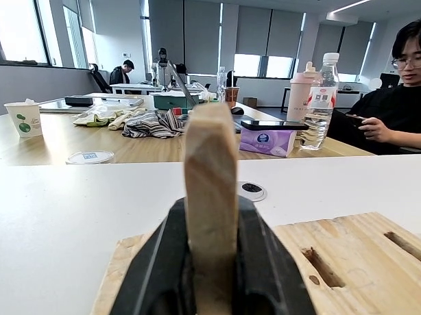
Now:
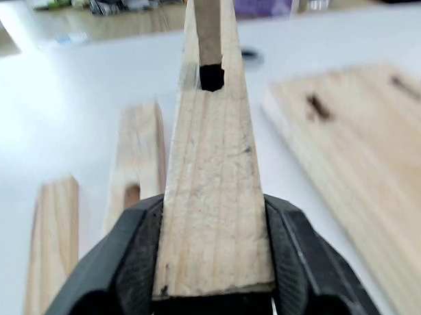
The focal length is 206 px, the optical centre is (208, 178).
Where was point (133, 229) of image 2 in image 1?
on the gripper
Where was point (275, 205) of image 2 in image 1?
on the gripper
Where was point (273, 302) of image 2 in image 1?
on the gripper
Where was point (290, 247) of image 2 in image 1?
on the gripper
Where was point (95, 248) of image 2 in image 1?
on the gripper
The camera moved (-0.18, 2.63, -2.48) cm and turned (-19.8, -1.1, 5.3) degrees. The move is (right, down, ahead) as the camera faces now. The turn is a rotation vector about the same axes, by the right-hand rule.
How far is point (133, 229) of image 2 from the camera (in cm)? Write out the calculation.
In image 1: it moves with the camera, so can't triangulate
Depth: about 6.5 cm
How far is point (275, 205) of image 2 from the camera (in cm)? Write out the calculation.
In image 1: it moves with the camera, so can't triangulate
Depth: about 7.7 cm
